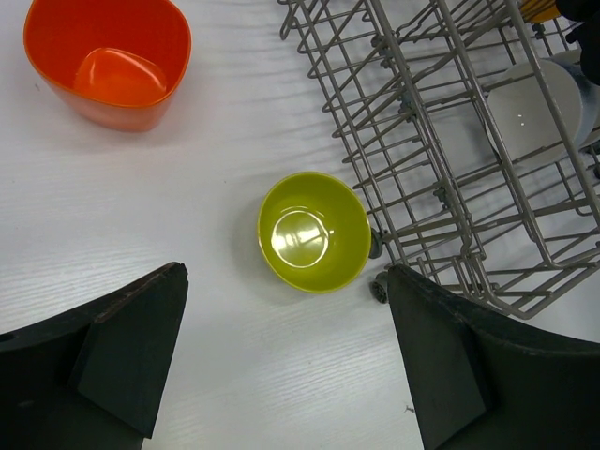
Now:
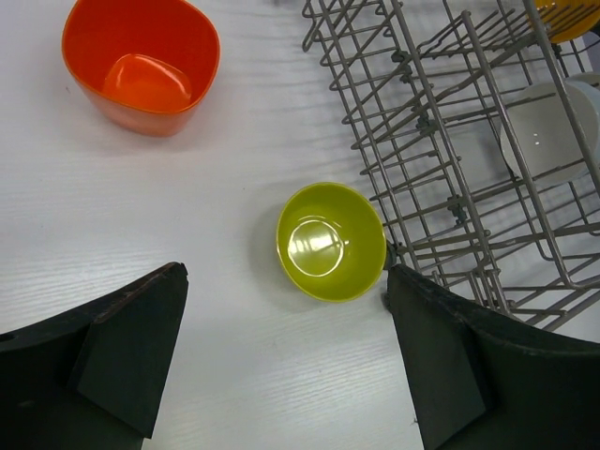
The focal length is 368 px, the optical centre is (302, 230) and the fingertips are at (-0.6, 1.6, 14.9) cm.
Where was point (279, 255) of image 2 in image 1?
[261, 248]
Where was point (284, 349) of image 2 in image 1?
[272, 342]
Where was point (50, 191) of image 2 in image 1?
[23, 192]
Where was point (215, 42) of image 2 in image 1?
[186, 32]
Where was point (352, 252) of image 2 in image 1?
[338, 242]
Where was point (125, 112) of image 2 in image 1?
[98, 108]
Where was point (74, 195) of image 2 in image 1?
[49, 195]
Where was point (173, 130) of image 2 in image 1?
[150, 125]
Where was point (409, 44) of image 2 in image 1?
[381, 25]
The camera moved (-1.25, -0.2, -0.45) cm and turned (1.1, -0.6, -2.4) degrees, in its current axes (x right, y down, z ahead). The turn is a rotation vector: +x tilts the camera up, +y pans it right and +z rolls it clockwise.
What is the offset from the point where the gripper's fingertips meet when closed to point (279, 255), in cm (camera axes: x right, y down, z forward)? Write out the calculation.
Match in image 1: (261, 248)
Lens distortion: small
With the camera's turn undone = (261, 248) rotated by (-1.1, 0.6, 2.4) degrees = (264, 253)
Disparity in x = 264 - 279 = -15 px
Pixels from centre = 264 - 302 = -38 px
Depth = (focal length × move right - pixels from centre × move ahead) / disparity = (368 × (-1.25) - (-38) × (-0.45)) / (-15) = (-460 - 17.1) / (-15) = -477.1 / (-15) = 31.8 cm
Right of the camera = (x - centre x) × depth / focal length = (279 - 302) × 31.8 / 368 = -2.0 cm
Down from the camera = (y - centre y) × depth / focal length = (255 - 230) × 31.8 / 368 = 2.2 cm
From the fingertips = (right, down, depth) - fingertips = (-2.0, 2.2, 31.8) - (-0.6, 1.6, 14.9) = (-1.4, 0.6, 16.9) cm
Is that point where the fingertips would close? no
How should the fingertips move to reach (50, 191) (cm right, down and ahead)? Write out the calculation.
Match in image 1: (23, 192)
Lens distortion: small
With the camera's turn undone = (23, 192) rotated by (-1.1, 0.6, 2.4) degrees = (31, 188)
Disparity in x = 31 - 50 = -19 px
Pixels from centre = 31 - 302 = -271 px
Depth = (focal length × move right - pixels from centre × move ahead) / disparity = (368 × (-1.25) - (-271) × (-0.45)) / (-19) = (-460 - 121.95) / (-19) = -581.95 / (-19) = 30.6 cm
Right of the camera ≈ -21.3 cm
Down from the camera ≈ -3.2 cm
From the fingertips = (right, down, depth) - fingertips = (-21.3, -3.2, 30.6) - (-0.6, 1.6, 14.9) = (-20.7, -4.8, 15.7) cm
Is that point where the fingertips would close? no
